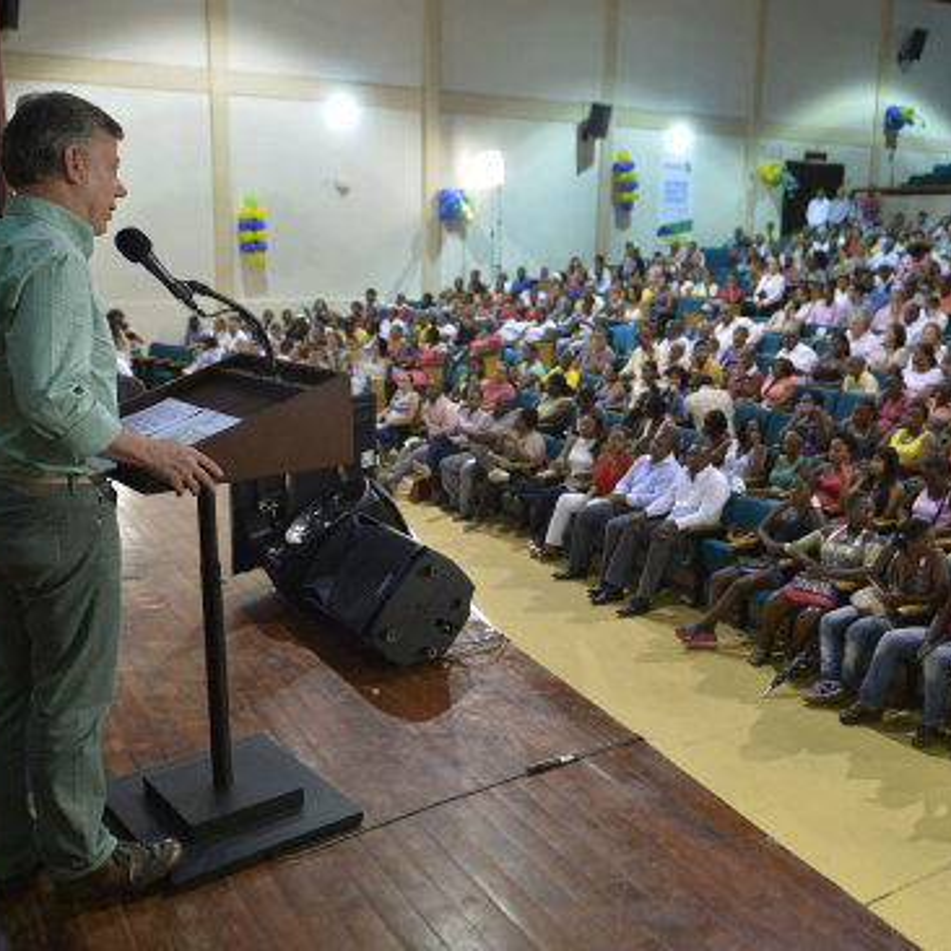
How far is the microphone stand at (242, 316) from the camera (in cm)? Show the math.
Edge pixels: (186, 280), (277, 366)
Real size parallel to the image plane ≈ 26.0 cm
Size in pixels = √((277 − 186)² + (366 − 280)²) = 125 px
Focal length ≈ 1010 px
Distance = focal length × real size ÷ size in pixels = 1010 × 26.0 ÷ 125 = 210.1 cm
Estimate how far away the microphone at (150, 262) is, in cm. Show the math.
Edge pixels: (113, 237), (206, 314)
Real size parallel to the image plane ≈ 23.7 cm
Size in pixels = √((206 − 113)² + (314 − 237)²) = 121 px
Distance = focal length × real size ÷ size in pixels = 1010 × 23.7 ÷ 121 = 197.8 cm
